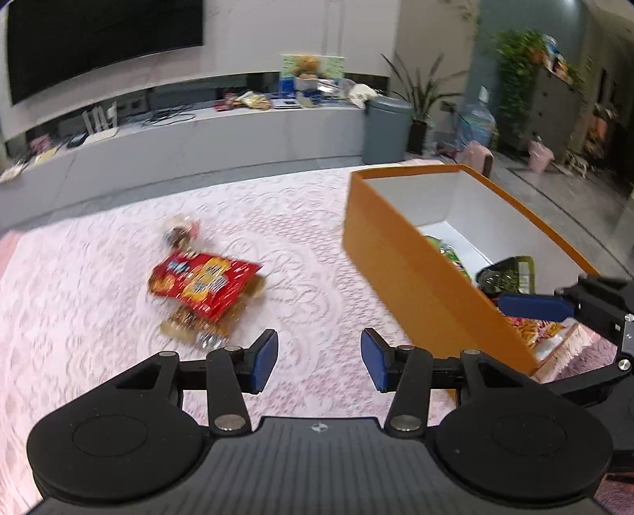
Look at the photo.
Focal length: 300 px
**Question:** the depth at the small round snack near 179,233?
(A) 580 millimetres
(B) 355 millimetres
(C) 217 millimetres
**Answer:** (B)

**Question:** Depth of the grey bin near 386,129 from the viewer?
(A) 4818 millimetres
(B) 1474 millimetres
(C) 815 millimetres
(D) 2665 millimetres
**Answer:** (B)

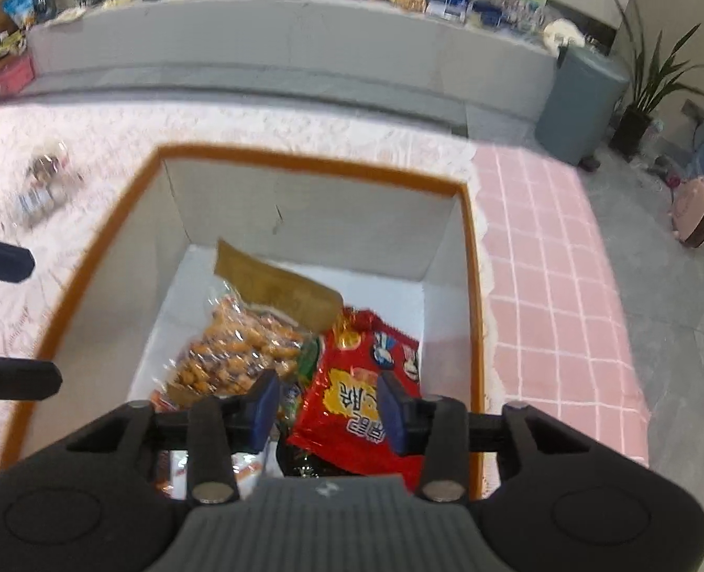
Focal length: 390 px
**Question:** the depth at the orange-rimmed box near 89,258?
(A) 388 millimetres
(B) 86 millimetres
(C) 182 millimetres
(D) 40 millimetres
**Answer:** (C)

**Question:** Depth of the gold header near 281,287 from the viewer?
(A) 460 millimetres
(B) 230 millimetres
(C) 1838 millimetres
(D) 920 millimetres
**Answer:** (B)

